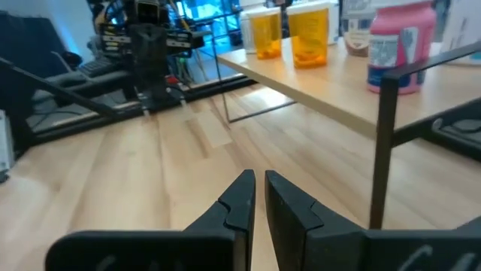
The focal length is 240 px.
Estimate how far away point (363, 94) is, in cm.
18.9
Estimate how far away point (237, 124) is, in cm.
53.0
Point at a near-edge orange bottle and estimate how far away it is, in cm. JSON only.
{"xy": [308, 14], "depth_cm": 25.3}
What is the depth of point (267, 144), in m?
0.434
